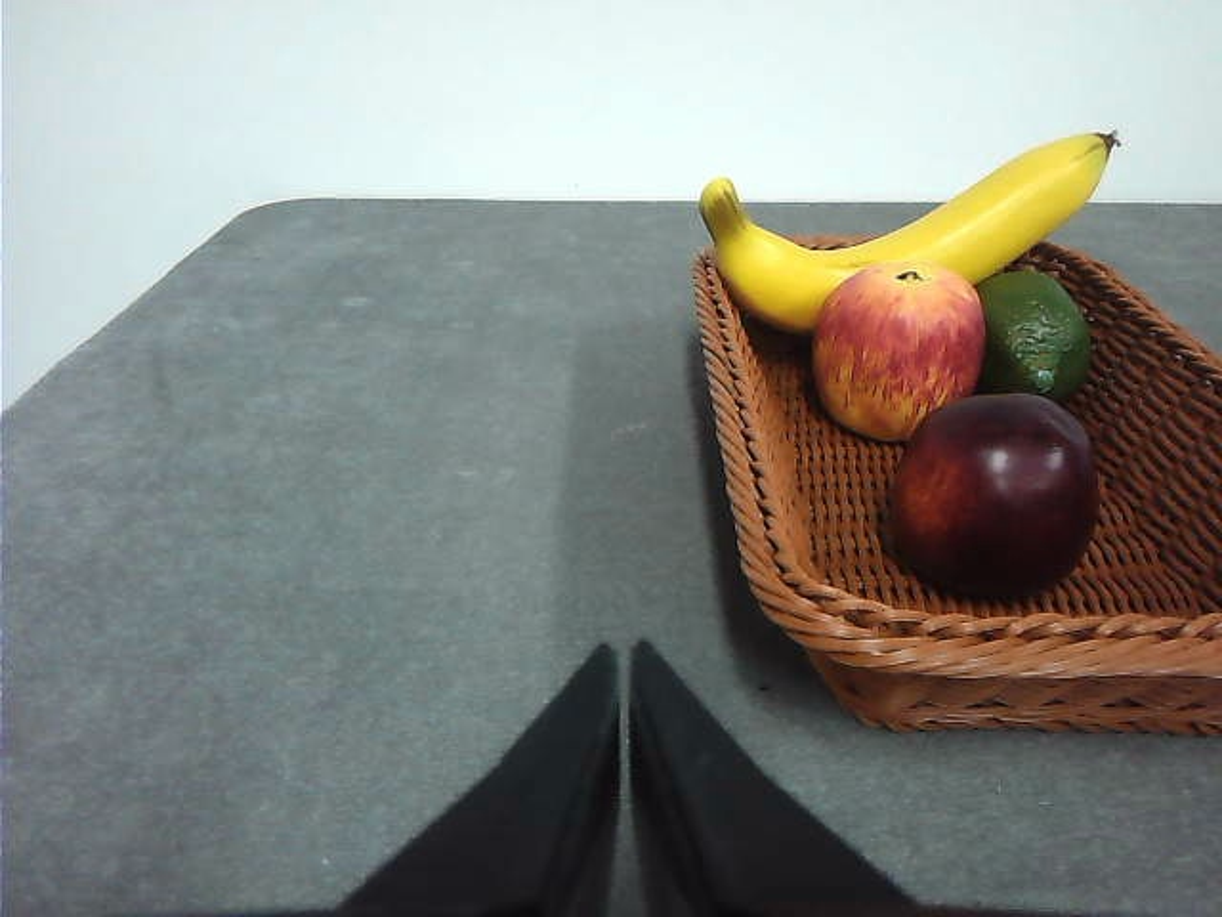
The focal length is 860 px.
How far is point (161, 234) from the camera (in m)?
0.704
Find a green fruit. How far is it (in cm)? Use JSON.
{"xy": [1037, 335], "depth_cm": 36.3}
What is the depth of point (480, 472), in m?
0.372
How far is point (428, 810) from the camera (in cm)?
23.5
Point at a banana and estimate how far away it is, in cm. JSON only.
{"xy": [783, 281], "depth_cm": 38.9}
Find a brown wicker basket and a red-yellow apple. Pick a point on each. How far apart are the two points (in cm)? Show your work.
Brown wicker basket: at (1117, 648), depth: about 20.5 cm
Red-yellow apple: at (898, 352), depth: about 34.0 cm
Difference across the image: about 8.7 cm
Depth difference = 34.0 - 20.5 = 13.5 cm
Distance = sqrt(difference across the image^2 + depth difference^2) = sqrt(8.7^2 + 13.5^2) = 16.1 cm
